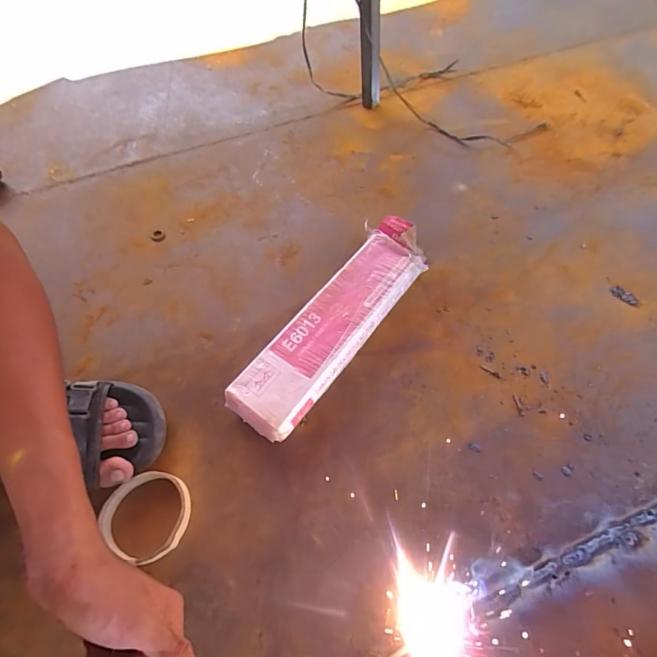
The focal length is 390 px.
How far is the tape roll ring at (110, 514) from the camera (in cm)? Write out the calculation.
Endpoints: (144, 472), (144, 566)
True size ≈ 10.0 cm
Size in pixels = 566 − 472 = 94 px
Distance = focal length × true size ÷ size in pixels = 390 × 10.0 ÷ 94 = 41.5 cm
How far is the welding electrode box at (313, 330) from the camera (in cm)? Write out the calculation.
Endpoints: (414, 226), (245, 423)
True size ≈ 33.7 cm
Size in pixels = √((414 − 245)² + (423 − 226)²) = 260 px
Distance = focal length × true size ÷ size in pixels = 390 × 33.7 ÷ 260 = 50.6 cm
